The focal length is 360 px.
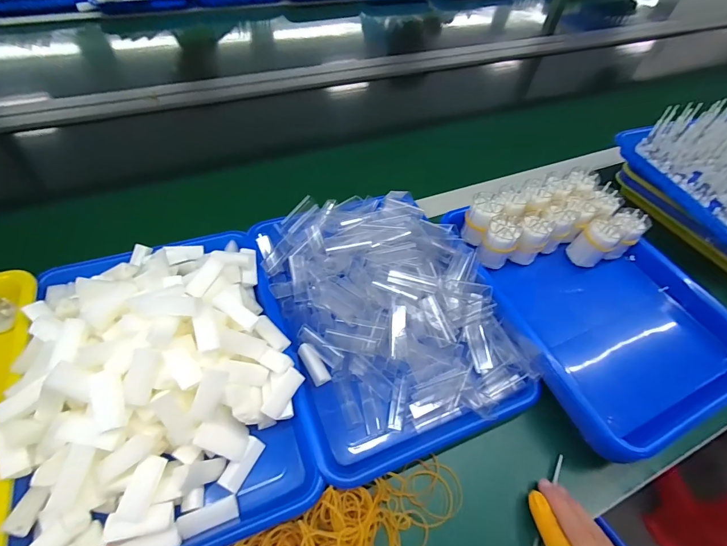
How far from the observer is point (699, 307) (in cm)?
45.5

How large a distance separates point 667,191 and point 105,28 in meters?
1.390

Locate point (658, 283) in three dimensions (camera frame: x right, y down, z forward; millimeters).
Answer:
(388, 15, 484)

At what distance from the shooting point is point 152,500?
27.7cm

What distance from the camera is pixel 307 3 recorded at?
1180 millimetres

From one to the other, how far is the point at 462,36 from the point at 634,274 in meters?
1.629

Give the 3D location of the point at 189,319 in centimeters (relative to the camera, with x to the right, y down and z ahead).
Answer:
(-15.3, 4.1, 31.5)

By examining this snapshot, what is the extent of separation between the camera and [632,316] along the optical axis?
0.502 metres

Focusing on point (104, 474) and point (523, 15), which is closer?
point (104, 474)

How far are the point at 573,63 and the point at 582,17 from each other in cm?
27.4

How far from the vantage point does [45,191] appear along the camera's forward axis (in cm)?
114.9

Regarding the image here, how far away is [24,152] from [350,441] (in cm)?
128.8

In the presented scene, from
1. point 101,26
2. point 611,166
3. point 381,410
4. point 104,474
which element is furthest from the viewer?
point 101,26

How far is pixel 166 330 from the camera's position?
0.305m

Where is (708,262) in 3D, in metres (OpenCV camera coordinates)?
(0.543, -0.016, 0.582)

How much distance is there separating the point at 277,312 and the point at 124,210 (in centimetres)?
126.2

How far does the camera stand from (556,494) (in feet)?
1.093

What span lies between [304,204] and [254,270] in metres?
0.115

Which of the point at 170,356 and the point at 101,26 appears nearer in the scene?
the point at 170,356

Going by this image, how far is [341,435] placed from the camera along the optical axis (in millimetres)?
359

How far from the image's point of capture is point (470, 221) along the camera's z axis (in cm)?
47.0

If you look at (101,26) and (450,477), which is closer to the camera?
(450,477)

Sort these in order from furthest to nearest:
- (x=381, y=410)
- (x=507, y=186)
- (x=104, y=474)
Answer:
1. (x=507, y=186)
2. (x=381, y=410)
3. (x=104, y=474)
